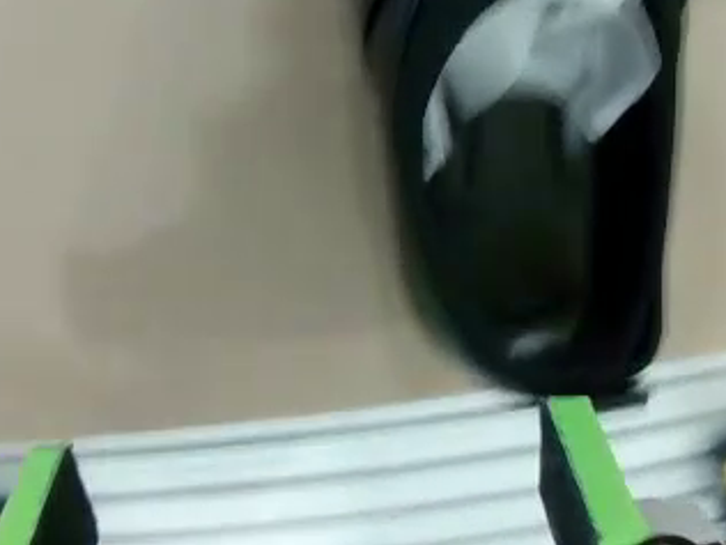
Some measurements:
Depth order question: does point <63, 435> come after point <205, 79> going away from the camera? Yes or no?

Yes.

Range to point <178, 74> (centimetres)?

24.5 cm.

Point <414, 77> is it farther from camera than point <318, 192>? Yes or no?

No.

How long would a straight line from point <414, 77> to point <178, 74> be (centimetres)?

10.0 cm.

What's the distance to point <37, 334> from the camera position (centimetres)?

26.9 cm.

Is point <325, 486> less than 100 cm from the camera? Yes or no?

Yes.

